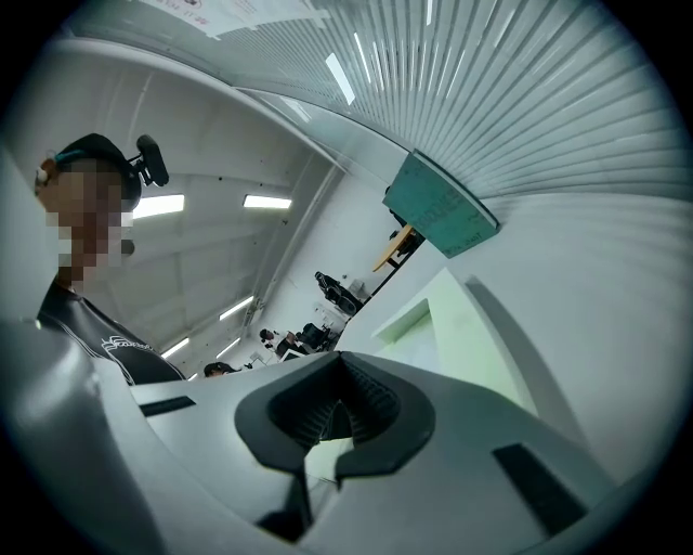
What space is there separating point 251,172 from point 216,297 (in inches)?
151.30

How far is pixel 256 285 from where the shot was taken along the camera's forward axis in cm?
558.5

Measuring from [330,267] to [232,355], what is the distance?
5.823 m

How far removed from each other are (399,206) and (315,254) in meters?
4.902

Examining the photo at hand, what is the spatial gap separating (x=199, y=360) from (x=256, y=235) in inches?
208.88

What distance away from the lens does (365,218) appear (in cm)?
443.1

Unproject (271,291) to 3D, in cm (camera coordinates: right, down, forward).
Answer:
(-273.2, 63.7, 588.3)

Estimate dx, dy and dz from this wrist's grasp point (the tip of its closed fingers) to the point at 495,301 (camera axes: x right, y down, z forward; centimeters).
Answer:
(23.4, -1.1, 8.6)

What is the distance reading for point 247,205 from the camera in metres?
2.428

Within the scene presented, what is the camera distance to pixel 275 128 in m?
2.492

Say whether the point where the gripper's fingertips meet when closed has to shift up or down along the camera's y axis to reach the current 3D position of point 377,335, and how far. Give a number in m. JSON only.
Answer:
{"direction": "down", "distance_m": 0.101}

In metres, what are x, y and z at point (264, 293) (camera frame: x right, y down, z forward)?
(-2.890, 0.698, 5.658)

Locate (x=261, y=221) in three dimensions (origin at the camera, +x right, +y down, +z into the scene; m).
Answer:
(-2.340, -1.497, 4.282)

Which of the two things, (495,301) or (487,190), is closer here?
(495,301)

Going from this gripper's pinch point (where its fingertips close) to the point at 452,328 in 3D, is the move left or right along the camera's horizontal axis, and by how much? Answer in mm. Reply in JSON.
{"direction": "right", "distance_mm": 137}

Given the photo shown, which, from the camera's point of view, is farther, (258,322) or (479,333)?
(258,322)

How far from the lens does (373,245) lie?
4593mm

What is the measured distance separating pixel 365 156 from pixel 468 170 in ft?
3.419

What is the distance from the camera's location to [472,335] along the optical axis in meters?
0.136

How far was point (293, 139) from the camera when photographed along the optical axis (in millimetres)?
3083

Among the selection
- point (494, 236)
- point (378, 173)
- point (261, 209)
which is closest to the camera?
point (494, 236)

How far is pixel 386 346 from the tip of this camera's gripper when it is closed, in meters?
0.376

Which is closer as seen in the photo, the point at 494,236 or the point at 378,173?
the point at 494,236

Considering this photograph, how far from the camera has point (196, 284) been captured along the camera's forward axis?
340.3 cm

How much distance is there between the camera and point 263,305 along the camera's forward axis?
19.754 feet

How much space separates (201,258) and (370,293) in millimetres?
4679

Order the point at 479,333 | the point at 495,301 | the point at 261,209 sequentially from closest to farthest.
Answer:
the point at 479,333
the point at 495,301
the point at 261,209
